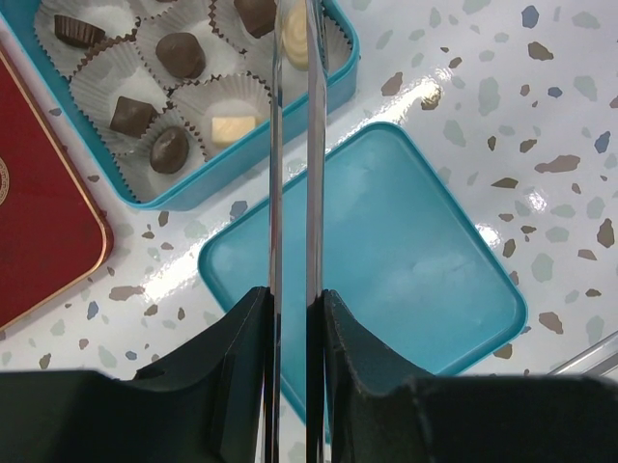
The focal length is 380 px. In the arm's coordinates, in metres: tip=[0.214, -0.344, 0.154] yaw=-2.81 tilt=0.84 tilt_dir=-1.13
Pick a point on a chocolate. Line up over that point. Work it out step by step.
Chocolate: at (179, 50)
Spot straight below the gripper: (323, 266)
Gap right in the picture: about -0.105 m
Gap up in the picture: about 0.157 m
Picture right, in the arm's axes = (cos(yaw), sin(yaw)) = (cos(-2.81), sin(-2.81)) = (-0.946, -0.326)
Picture up, in the arm's axes = (-sin(yaw), cos(yaw)) = (0.326, -0.946)
Move = gap right * picture right + gap up * picture up = -0.105 * (-0.946, -0.326) + 0.157 * (0.326, -0.946) = (0.151, -0.114) m
Goal = tip + move = (0.214, -0.344) + (0.151, -0.114) = (0.365, -0.458) m
Distance to move = sqrt(0.151^2 + (-0.114)^2) = 0.189 m
Lined up before moving (within 0.02 m)? 0.189 >= 0.02, so no
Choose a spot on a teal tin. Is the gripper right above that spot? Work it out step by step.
Teal tin: at (245, 153)
Spot straight below the gripper: (323, 266)
Gap right in the picture: about -0.050 m
Gap up in the picture: about 0.077 m
Picture right, in the arm's axes = (cos(yaw), sin(yaw)) = (cos(-2.81), sin(-2.81)) = (-0.946, -0.326)
Picture up, in the arm's axes = (-sin(yaw), cos(yaw)) = (0.326, -0.946)
Move = gap right * picture right + gap up * picture up = -0.050 * (-0.946, -0.326) + 0.077 * (0.326, -0.946) = (0.072, -0.057) m
Goal = tip + move = (0.214, -0.344) + (0.072, -0.057) = (0.286, -0.401) m
Distance to move = sqrt(0.072^2 + (-0.057)^2) = 0.092 m
Lined up (within 0.02 m)? 0.092 >= 0.02, so no
